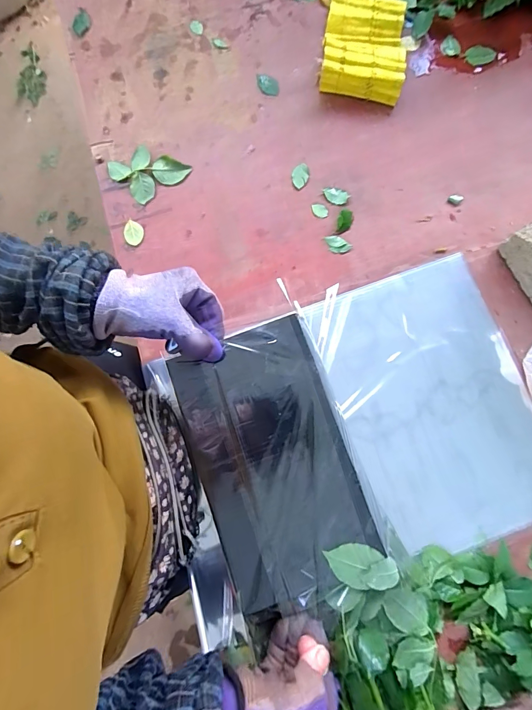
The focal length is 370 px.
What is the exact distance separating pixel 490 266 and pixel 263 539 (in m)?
0.43

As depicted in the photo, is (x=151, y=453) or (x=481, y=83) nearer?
(x=151, y=453)

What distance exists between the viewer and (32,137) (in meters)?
1.35

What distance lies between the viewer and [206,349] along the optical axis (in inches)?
13.10

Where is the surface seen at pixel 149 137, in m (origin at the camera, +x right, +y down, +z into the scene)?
(-0.164, -0.308, 0.500)

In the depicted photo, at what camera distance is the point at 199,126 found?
1.635 ft

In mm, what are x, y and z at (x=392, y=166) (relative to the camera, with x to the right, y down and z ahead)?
(178, -264, 493)

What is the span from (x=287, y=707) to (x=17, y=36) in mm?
2083

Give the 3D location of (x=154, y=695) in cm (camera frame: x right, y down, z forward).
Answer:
(-8.2, 25.0, 29.6)

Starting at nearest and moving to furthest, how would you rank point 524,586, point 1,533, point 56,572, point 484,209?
point 1,533, point 56,572, point 524,586, point 484,209

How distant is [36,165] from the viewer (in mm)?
1315

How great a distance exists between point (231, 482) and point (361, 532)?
11.5 cm

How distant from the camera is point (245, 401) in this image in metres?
0.34

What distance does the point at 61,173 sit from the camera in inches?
50.82

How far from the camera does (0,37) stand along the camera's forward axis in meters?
1.35

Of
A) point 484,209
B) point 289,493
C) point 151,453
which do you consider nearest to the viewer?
point 289,493

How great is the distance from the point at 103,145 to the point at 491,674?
0.78 m

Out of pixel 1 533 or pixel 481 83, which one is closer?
pixel 1 533

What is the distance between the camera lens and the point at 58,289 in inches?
11.31

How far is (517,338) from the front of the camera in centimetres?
46.2

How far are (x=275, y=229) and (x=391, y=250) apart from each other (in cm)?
15.8

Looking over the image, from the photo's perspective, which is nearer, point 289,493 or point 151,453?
point 289,493

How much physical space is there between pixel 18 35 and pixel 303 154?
5.399 ft
